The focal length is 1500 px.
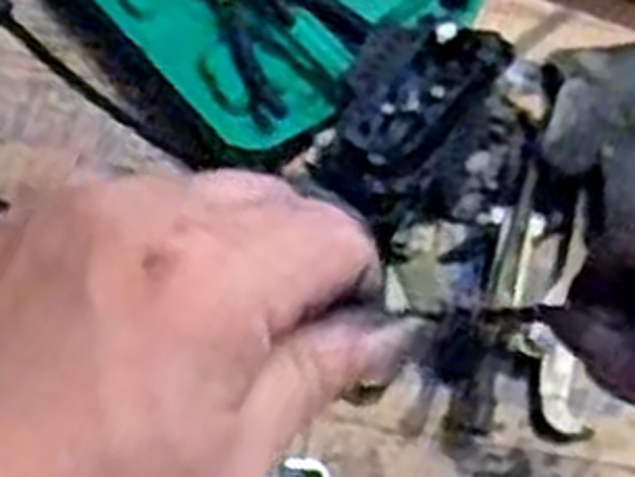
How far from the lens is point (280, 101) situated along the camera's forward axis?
2.970 feet

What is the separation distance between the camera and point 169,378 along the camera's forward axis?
27.5 centimetres

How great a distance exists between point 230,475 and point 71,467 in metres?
0.034

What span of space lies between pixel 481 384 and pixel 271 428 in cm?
54.9

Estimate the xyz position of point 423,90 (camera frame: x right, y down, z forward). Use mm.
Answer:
(59, -83, 852)

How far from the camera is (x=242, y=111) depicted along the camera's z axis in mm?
901

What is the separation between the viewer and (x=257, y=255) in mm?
294

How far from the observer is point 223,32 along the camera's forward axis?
3.044 feet

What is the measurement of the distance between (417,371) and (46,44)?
1.045 feet

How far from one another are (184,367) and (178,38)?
66.7cm

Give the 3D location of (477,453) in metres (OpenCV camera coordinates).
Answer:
(0.088, 0.119, 0.843)

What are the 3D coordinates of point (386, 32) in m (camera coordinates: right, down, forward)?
(0.040, -0.121, 0.891)

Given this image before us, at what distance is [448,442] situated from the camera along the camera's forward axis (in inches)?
33.16

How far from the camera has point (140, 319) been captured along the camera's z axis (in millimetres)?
277

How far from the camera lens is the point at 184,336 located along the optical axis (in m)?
0.278

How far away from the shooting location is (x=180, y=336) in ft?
0.912
